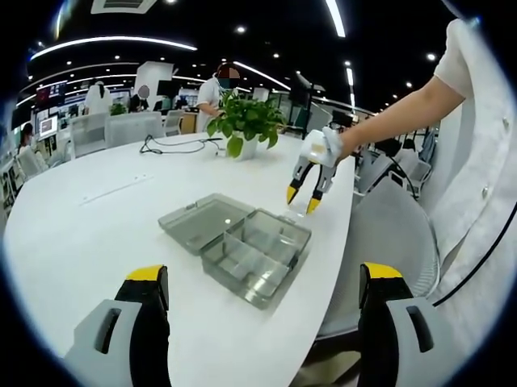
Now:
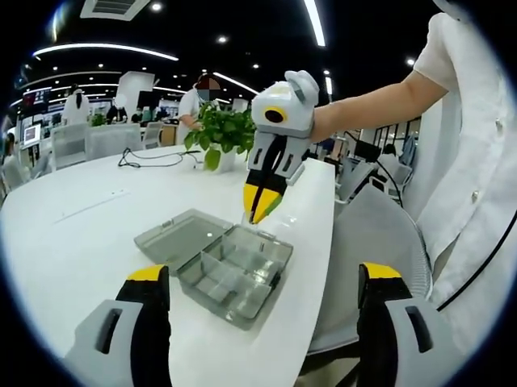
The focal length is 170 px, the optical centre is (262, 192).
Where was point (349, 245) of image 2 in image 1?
[364, 235]
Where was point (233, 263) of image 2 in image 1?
[254, 245]
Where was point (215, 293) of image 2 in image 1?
[235, 273]
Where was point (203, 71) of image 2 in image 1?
[223, 60]
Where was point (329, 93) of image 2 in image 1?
[351, 84]
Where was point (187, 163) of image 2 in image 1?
[209, 149]
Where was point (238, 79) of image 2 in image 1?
[258, 68]
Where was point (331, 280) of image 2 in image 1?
[345, 268]
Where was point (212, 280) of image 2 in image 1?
[232, 261]
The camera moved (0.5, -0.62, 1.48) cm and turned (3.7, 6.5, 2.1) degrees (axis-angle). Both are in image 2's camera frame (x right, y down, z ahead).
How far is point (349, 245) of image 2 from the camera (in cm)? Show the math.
Same point in image 1: (364, 235)
Lens distortion: too large to triangulate
Estimated depth ~ 32.5 cm
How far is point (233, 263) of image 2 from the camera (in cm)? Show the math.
Same point in image 1: (254, 245)
Lens distortion: too large to triangulate
Estimated depth ~ 27.5 cm
